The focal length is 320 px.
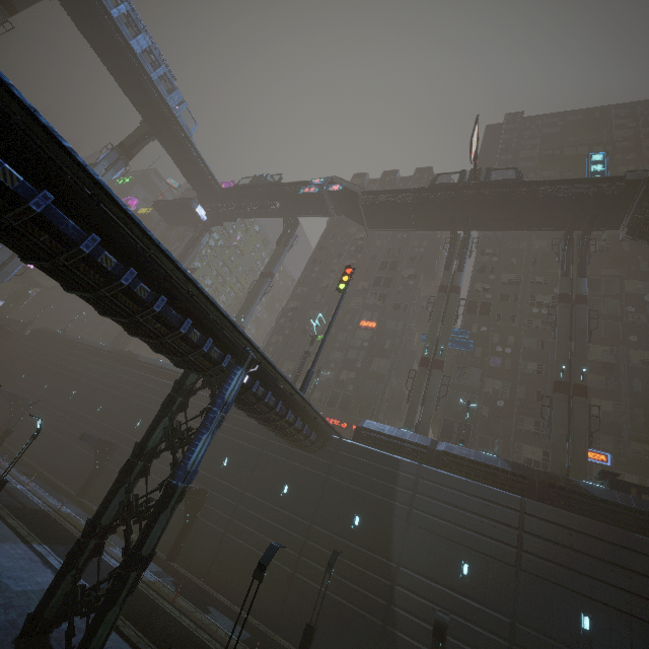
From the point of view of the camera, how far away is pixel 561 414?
2470cm

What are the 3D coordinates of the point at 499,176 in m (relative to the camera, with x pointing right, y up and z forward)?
(26.67, 22.49, 49.47)

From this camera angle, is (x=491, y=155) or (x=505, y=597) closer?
(x=505, y=597)

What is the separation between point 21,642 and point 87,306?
7009cm

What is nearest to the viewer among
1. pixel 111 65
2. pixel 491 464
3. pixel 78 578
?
pixel 78 578

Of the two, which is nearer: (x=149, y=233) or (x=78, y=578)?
(x=149, y=233)

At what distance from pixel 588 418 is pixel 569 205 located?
19.2 metres

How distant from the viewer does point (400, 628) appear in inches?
697

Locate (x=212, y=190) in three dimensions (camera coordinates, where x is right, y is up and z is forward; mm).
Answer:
(-17589, 21091, 50938)

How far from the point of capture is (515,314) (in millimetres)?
37875

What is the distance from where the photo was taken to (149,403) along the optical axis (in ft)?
108

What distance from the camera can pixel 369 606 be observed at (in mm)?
18609

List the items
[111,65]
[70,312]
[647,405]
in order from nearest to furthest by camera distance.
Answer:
[647,405], [111,65], [70,312]

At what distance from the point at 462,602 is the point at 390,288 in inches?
1317

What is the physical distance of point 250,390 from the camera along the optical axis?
15.7m

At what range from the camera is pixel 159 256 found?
34.7ft

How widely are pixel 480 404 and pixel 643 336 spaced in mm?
17150

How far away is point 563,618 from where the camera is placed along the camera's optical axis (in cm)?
1617

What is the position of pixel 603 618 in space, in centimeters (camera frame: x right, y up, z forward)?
(1357, -1426, 1577)

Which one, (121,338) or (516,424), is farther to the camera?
(121,338)

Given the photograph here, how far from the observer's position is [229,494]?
2498cm

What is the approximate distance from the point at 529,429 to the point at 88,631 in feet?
114

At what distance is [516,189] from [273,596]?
3868 centimetres
